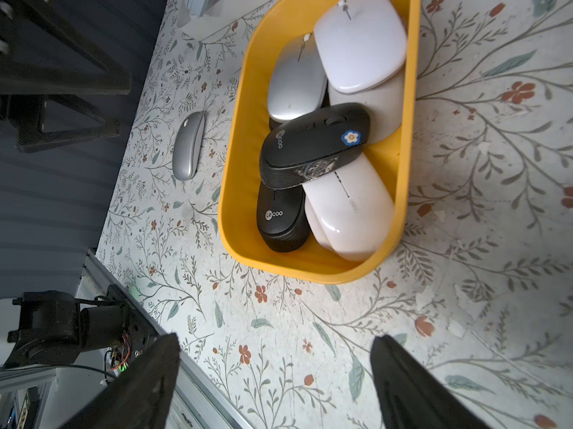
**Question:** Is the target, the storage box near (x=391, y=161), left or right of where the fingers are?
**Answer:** Hmm, right.

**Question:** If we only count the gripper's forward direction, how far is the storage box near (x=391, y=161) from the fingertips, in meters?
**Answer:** 0.143 meters from the fingertips.

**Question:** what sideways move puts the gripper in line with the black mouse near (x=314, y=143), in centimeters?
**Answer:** 2.7 centimeters right, roughly.

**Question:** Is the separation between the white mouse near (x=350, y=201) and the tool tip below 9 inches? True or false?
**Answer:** True.

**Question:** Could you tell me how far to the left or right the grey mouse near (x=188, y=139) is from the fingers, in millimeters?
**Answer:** 145 millimeters left, approximately.

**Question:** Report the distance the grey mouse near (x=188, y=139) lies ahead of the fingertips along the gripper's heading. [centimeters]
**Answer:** Still 32.8 centimeters.

